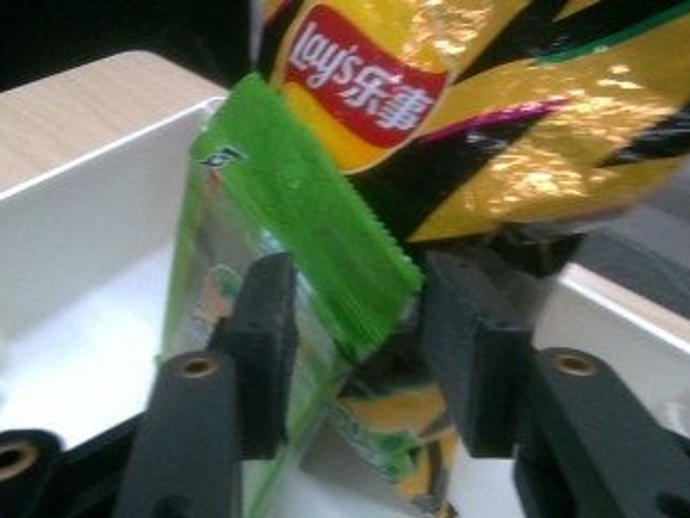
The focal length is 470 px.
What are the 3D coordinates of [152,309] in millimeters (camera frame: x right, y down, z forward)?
(-110, 29, 260)

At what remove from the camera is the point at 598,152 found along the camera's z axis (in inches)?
3.88

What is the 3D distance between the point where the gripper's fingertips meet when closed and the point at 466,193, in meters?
0.036

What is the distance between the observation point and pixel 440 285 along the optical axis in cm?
9.1

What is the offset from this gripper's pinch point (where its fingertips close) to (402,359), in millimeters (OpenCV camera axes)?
(16, 23, 38)

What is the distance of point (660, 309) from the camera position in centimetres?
31.2

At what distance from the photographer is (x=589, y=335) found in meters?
0.205

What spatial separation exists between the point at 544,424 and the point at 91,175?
234mm

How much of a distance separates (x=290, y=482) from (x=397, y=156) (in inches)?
6.13

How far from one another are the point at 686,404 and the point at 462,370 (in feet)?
0.532

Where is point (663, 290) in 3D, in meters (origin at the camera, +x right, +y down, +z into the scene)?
(0.829, 0.082, 1.269)

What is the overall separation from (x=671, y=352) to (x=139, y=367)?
0.239 metres

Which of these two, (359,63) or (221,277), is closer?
(359,63)

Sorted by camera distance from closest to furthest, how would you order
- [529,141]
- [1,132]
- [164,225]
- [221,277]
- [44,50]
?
[529,141] → [221,277] → [164,225] → [1,132] → [44,50]

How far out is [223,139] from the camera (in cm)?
15.1

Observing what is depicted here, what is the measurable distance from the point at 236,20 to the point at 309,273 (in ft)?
4.075

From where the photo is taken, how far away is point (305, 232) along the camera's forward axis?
4.55 inches

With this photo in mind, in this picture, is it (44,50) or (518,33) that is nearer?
(518,33)

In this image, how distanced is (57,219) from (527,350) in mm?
230

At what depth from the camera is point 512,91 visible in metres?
0.110

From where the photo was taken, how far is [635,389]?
0.669 ft

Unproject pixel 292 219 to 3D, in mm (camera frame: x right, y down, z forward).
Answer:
(-14, -10, 120)

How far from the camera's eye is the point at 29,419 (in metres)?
0.211

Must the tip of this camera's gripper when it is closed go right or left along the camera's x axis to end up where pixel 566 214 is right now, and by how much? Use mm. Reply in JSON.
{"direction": "right", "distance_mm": 46}

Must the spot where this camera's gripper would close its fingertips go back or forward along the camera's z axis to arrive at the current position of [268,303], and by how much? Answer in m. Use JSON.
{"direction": "back", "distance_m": 0.032}

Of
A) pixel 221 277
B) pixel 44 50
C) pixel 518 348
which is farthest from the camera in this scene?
pixel 44 50
